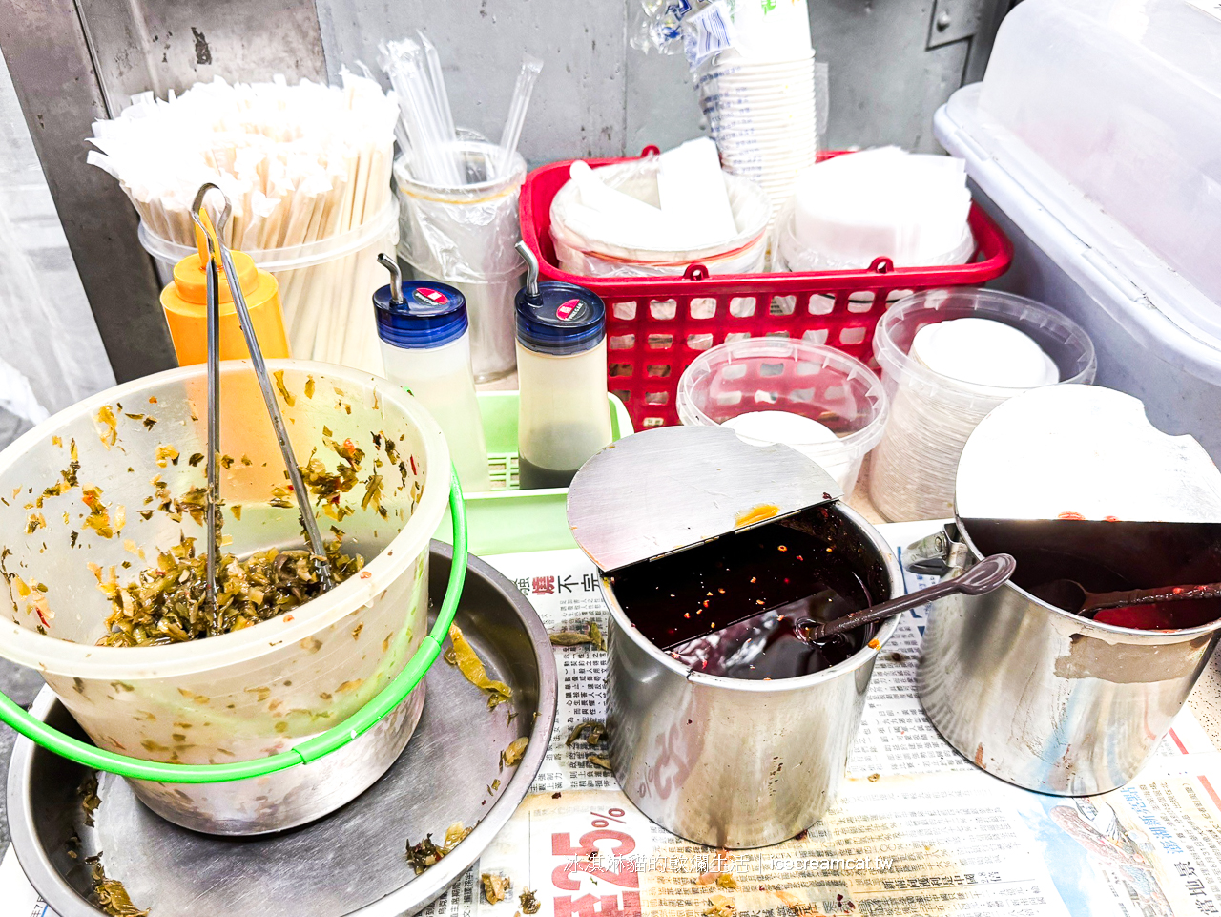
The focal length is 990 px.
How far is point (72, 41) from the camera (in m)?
0.745
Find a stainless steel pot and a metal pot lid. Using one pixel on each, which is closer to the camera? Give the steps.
Stainless steel pot: at (700, 716), depth ≈ 47.7 cm
Metal pot lid: at (685, 492), depth ≈ 54.0 cm
Compare the depths: 47.7 < 54.0
Answer: stainless steel pot
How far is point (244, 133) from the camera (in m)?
0.698
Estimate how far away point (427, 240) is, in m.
0.826
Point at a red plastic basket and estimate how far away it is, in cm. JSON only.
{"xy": [733, 301], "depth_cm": 81.3}
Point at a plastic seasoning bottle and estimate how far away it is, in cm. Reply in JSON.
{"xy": [558, 380], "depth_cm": 64.2}
